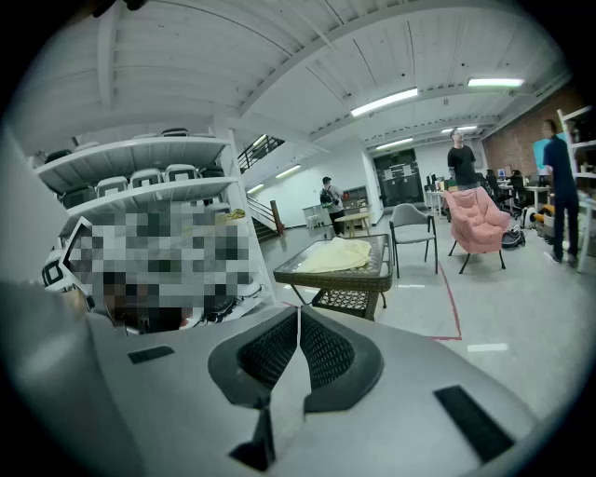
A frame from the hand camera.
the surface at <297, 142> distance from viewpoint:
3.12 meters
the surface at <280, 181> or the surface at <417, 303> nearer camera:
the surface at <417, 303>
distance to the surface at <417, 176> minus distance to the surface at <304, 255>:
3.58 meters
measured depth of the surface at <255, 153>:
4.90 meters
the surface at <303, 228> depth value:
5.32 meters
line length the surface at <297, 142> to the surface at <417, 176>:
5.17 meters
